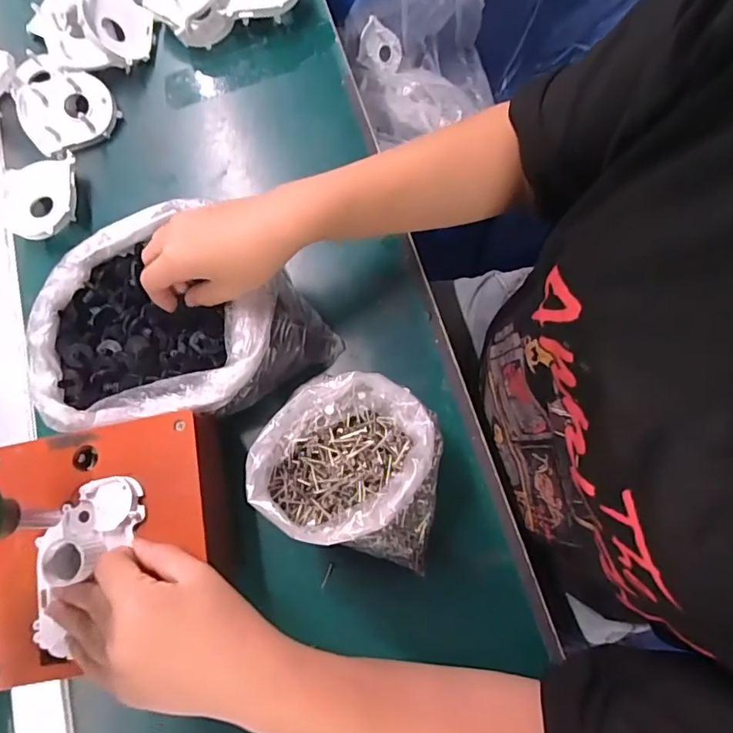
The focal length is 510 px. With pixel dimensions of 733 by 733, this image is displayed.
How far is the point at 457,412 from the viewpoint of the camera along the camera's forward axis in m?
0.395

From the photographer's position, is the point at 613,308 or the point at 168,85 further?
the point at 168,85

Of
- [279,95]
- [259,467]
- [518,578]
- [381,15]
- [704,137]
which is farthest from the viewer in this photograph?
[381,15]

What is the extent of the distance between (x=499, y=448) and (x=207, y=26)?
0.491 metres

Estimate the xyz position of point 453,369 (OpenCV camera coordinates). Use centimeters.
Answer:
(7.0, 0.3, 40.6)

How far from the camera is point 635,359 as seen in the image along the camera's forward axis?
24.5cm

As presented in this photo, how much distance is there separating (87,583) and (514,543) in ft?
0.921

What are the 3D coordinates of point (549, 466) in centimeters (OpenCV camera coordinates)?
(12.8, 7.0, 35.6)

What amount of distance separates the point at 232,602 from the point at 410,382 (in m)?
0.203

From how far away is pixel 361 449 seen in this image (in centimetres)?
33.7

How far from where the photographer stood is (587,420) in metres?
0.269

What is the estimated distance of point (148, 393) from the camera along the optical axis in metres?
0.361

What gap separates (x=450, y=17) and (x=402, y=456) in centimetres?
73.8

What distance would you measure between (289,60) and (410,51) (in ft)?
1.382

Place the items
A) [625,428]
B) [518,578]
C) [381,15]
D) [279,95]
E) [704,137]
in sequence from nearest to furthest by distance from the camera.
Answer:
1. [704,137]
2. [625,428]
3. [518,578]
4. [279,95]
5. [381,15]

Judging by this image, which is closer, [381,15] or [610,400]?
[610,400]

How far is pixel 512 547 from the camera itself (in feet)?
1.195

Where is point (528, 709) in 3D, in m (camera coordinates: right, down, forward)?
(0.092, 0.195, 0.289)

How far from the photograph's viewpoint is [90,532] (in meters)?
0.324

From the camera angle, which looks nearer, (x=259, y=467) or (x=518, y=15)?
(x=259, y=467)

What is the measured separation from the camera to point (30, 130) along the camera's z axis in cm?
48.4

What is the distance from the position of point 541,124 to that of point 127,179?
14.76 inches

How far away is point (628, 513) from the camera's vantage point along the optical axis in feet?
0.817
